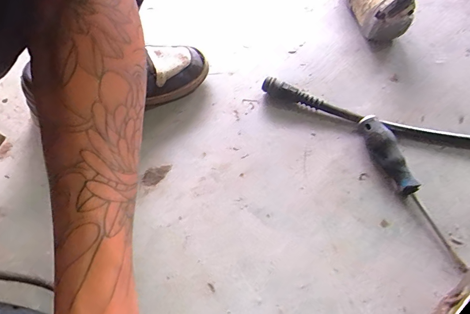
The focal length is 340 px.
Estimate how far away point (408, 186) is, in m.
0.404
